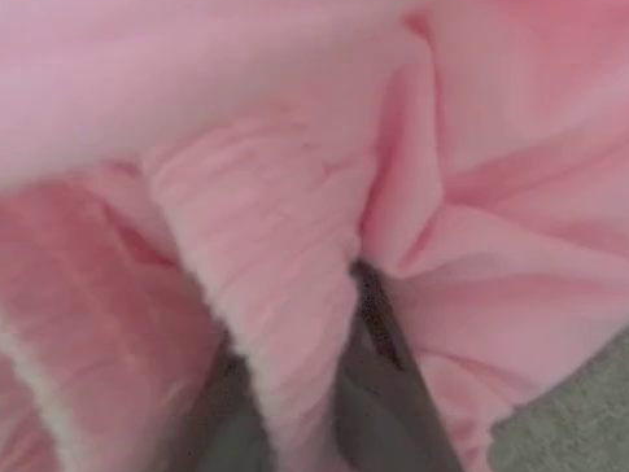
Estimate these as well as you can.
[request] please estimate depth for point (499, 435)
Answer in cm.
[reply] 9.2 centimetres
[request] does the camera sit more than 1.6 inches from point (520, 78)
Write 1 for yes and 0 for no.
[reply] 1
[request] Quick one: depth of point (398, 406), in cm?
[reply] 7.1 centimetres
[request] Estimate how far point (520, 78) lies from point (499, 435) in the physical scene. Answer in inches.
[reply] 2.1 inches
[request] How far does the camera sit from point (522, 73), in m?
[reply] 0.094 metres
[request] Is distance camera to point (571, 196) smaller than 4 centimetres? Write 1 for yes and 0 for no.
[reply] 0
